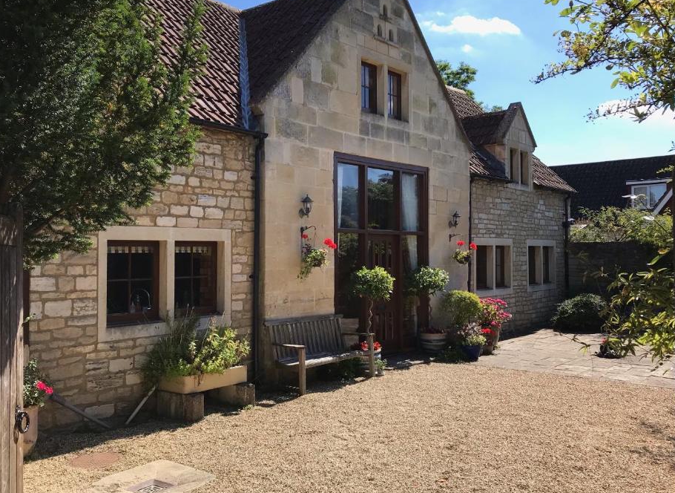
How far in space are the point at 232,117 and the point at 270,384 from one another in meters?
4.00

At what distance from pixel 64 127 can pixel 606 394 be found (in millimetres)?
8114

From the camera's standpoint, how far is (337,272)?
1046 cm

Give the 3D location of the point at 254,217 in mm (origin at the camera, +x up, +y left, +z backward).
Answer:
(432, 1262, -8895)

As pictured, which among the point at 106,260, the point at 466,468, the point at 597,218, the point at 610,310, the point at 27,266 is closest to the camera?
the point at 610,310

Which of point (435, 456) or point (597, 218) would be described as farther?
point (597, 218)

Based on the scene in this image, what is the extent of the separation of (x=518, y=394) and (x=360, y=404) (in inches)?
96.1

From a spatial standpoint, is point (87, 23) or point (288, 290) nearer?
point (87, 23)

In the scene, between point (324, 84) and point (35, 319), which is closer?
point (35, 319)

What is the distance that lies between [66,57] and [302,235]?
586 centimetres

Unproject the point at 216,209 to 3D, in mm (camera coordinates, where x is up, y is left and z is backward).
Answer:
(521, 1721, -8338)

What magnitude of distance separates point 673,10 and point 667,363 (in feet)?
30.8

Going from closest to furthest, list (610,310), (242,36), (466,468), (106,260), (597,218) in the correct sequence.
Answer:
(610,310) < (466,468) < (106,260) < (242,36) < (597,218)

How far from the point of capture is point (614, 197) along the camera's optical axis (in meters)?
26.9

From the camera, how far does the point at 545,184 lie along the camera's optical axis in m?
17.1

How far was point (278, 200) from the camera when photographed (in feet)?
30.1

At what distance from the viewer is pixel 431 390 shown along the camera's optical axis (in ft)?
29.5

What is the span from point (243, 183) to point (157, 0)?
4.11 m

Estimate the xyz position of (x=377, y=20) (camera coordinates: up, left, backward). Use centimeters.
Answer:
(430, -77, -1121)

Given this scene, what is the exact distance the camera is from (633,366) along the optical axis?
36.4ft

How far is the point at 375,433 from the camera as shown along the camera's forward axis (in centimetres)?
675

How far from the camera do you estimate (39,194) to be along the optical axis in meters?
4.00

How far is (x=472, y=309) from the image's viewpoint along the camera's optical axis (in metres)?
12.0
